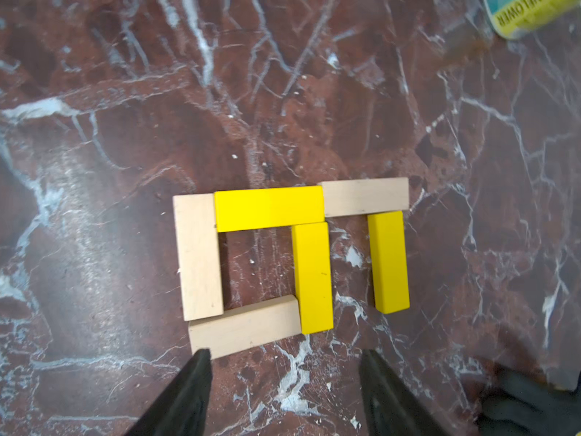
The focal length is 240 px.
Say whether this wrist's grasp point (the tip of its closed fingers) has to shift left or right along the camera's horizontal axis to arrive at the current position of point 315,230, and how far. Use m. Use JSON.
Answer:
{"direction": "right", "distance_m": 0.023}

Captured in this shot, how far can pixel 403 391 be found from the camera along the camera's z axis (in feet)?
0.225

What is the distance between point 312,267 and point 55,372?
206 mm

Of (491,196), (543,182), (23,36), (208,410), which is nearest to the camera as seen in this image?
(208,410)

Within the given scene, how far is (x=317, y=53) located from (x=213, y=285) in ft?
0.682

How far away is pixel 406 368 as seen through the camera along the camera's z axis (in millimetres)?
266

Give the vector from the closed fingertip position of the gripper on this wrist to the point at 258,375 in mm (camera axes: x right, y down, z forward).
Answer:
(-27, 81, 124)

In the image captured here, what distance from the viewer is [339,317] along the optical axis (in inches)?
9.47

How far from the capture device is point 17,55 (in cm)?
16.0

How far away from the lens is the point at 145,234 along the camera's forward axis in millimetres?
189

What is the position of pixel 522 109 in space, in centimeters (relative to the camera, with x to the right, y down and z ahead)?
(27.6, -12.0, 29.9)

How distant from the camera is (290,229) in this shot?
0.731 ft

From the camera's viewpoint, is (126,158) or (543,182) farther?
(543,182)

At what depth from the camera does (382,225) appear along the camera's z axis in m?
0.233

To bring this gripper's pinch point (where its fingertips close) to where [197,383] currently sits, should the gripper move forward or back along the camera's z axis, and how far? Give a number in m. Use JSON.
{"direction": "back", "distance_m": 0.021}

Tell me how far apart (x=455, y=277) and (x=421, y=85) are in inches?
7.78

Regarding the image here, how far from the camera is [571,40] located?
0.318 meters

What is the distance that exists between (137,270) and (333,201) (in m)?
0.168

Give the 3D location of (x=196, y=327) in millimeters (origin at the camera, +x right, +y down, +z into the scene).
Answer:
(-73, 80, 189)

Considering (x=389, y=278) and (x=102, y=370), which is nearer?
(x=102, y=370)

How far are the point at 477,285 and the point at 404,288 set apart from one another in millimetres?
118

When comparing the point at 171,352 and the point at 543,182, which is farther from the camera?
the point at 543,182

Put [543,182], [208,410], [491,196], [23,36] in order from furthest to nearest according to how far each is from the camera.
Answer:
[543,182], [491,196], [23,36], [208,410]

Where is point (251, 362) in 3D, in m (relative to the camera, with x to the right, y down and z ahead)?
(-0.035, 0.120, 0.217)

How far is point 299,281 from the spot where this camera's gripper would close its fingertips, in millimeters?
117

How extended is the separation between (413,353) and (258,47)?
0.320 meters

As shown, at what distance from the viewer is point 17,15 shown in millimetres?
159
